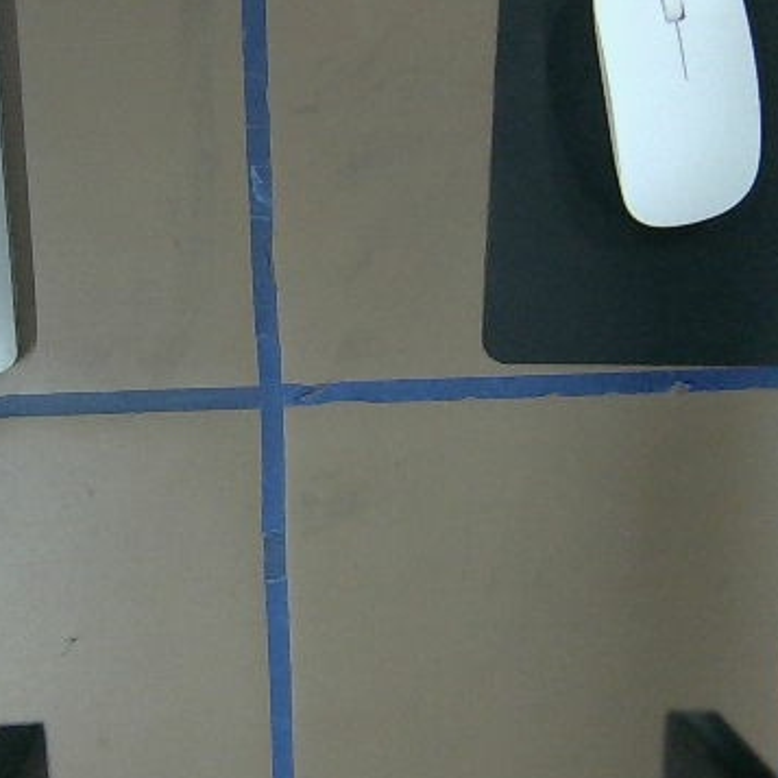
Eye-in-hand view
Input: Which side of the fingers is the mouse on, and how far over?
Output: Right: 14 cm
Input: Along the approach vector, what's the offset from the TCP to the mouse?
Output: 25 cm
